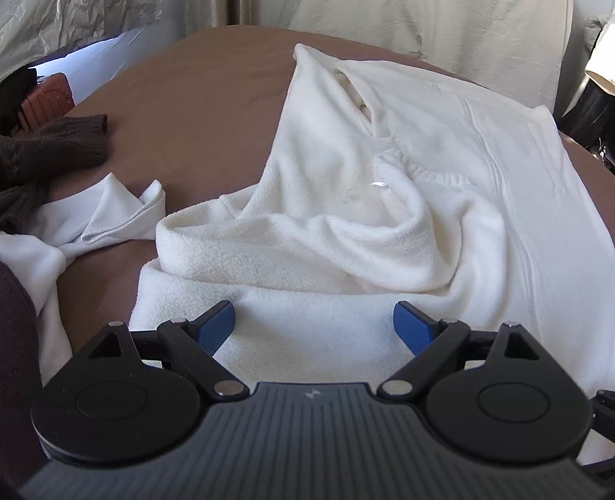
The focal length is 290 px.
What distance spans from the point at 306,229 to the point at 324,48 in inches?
17.27

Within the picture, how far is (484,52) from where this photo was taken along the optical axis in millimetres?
548

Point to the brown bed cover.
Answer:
(200, 89)

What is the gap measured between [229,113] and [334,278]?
0.239 meters

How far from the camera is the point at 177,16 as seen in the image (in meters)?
0.724

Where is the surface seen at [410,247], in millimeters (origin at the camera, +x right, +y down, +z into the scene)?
(57, 2, 159)

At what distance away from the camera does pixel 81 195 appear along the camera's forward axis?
0.690ft

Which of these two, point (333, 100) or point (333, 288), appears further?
point (333, 100)

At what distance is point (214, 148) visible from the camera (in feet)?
0.860

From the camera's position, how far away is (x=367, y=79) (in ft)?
0.981

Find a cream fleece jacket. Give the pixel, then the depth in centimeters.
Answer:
(480, 200), 20.8 centimeters

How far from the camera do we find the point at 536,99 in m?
0.584

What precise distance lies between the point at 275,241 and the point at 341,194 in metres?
0.072

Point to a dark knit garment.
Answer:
(50, 145)

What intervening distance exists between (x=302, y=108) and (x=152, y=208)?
0.157 m

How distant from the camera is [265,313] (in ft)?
0.447

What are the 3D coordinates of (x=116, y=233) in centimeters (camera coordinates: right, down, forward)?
(-14.2, -0.8, 17.9)

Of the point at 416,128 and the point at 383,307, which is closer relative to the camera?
the point at 383,307

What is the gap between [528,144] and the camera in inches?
12.39

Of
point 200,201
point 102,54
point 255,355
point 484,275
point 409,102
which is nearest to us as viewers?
point 255,355
